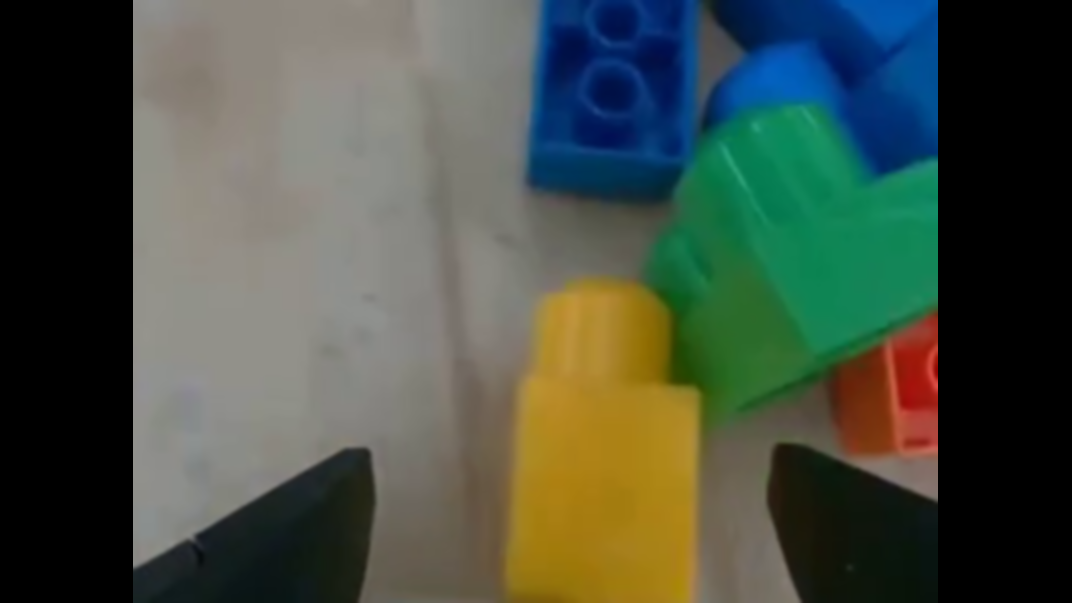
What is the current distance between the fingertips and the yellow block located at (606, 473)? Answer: 1.7cm.
